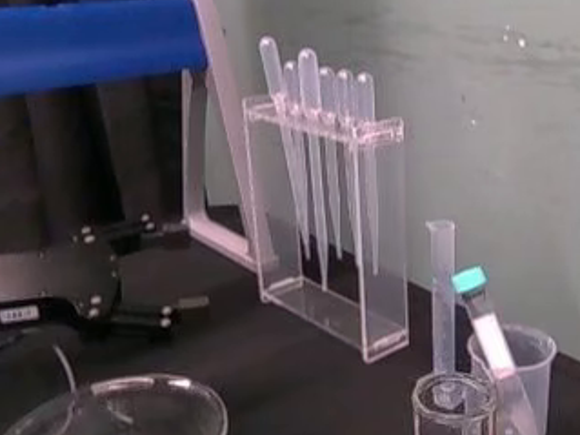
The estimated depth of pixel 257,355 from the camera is 588 millimetres.
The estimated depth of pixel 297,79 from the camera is 582 millimetres.
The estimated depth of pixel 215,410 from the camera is 320 millimetres.
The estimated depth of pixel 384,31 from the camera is 1035 millimetres.
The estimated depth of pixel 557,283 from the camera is 862 millimetres.
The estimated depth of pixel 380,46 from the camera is 1052 millimetres.
